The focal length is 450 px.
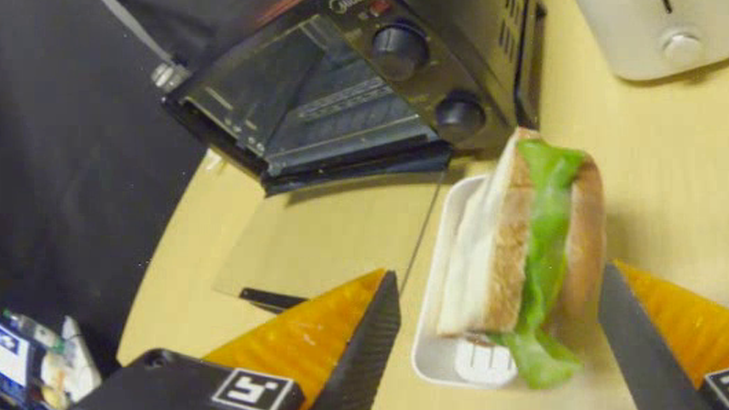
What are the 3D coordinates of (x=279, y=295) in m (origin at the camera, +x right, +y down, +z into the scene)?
(-0.082, 0.097, 0.403)

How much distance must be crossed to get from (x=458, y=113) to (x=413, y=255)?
5.60 inches

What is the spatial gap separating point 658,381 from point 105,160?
1098 millimetres

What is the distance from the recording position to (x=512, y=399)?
0.811ft

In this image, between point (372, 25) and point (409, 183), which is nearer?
point (372, 25)

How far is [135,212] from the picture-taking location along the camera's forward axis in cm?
104.1

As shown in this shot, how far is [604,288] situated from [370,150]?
30.7 cm

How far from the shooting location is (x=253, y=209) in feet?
2.071

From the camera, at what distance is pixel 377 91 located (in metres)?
0.455

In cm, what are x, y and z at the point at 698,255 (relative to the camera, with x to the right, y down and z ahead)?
(18.7, 4.6, 20.6)

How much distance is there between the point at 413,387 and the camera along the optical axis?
0.302m

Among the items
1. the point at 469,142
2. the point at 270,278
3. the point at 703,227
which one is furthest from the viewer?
the point at 270,278

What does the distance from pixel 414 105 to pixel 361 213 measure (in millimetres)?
163

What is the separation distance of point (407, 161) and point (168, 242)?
68.1cm

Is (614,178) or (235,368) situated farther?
(614,178)

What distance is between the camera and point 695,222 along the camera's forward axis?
21.5cm

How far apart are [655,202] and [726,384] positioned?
219 millimetres

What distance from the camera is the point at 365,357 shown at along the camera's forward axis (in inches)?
4.68

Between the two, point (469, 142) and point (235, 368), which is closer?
point (235, 368)

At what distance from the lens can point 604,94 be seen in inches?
12.14

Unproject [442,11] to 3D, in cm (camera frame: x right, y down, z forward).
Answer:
(4.6, -13.8, 25.3)

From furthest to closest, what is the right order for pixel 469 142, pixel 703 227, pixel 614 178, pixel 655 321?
pixel 469 142, pixel 614 178, pixel 703 227, pixel 655 321

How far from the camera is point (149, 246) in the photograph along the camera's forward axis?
3.729 ft
